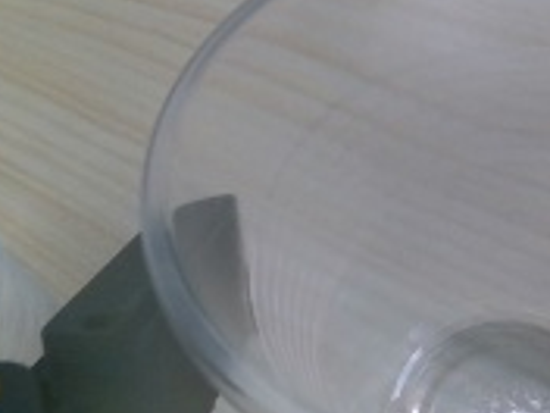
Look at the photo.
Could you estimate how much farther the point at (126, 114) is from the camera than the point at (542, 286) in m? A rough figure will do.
0.09 metres.
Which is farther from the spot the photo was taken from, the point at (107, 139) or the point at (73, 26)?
The point at (73, 26).
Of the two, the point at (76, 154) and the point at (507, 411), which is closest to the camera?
The point at (507, 411).
